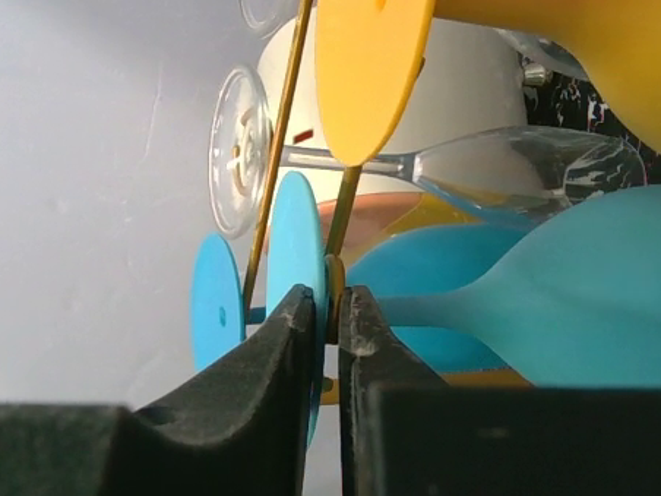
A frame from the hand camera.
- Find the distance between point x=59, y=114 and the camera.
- 65.7cm
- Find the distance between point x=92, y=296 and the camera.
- 71.6cm
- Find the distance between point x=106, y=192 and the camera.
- 69.1cm
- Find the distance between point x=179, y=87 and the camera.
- 68.8cm
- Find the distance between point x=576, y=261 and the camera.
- 17.6cm
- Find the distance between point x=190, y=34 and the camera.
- 67.8cm
